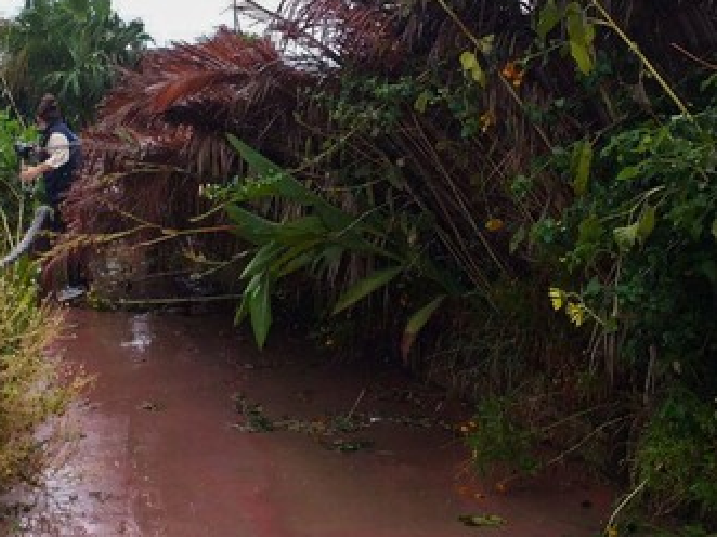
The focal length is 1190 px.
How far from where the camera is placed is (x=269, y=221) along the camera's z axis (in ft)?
20.0

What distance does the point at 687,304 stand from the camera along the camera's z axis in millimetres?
4124

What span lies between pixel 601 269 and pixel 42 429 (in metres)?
2.66

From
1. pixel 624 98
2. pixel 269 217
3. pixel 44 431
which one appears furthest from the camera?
pixel 269 217

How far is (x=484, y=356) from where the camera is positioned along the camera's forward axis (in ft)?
19.7

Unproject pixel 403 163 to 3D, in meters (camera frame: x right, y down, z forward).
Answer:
(0.23, -0.52, 5.92)

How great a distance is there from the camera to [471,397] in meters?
6.06

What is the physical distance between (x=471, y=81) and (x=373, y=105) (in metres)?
0.73

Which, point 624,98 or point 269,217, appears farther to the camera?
point 269,217

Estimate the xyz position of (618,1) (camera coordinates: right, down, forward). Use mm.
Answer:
(1034, -1065, 4713)

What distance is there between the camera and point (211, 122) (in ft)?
22.0

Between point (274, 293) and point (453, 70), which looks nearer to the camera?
point (453, 70)

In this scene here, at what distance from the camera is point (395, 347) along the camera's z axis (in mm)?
6987

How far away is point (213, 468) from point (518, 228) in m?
1.73

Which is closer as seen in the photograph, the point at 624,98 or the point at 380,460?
the point at 624,98

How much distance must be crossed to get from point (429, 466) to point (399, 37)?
80.5 inches

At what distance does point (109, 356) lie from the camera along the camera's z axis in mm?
7225

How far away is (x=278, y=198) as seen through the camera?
6.45 metres

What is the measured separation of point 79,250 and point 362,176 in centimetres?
232

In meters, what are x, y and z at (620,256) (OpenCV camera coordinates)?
(0.92, -0.04, 4.20)

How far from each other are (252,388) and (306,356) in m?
0.63

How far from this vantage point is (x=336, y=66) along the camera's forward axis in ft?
20.3

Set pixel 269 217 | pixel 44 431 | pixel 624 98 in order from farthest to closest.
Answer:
pixel 269 217 → pixel 44 431 → pixel 624 98
